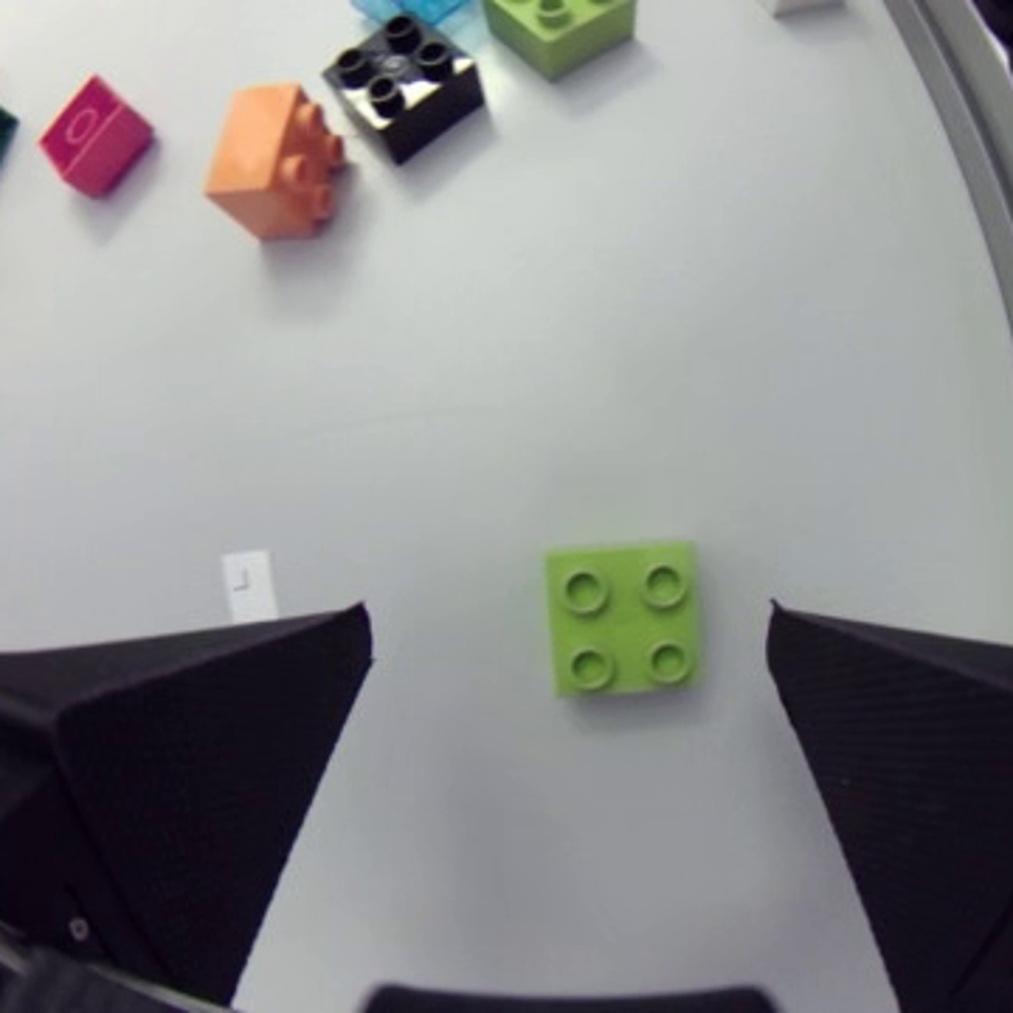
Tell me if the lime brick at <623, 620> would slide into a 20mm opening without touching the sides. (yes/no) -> No
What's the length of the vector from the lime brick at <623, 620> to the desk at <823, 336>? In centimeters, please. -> Estimated: 8.6cm.
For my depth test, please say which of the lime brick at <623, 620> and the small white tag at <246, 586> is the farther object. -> Farther: the small white tag
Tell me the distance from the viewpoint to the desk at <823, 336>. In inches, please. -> About 5.9in from the camera.
